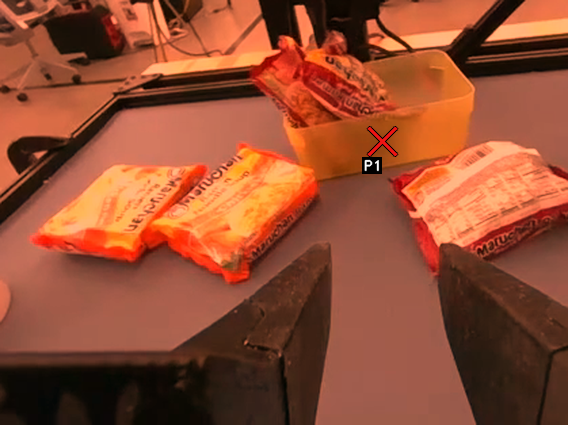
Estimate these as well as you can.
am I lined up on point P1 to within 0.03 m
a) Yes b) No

b) No

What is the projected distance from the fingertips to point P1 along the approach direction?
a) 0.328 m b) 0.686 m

a) 0.328 m

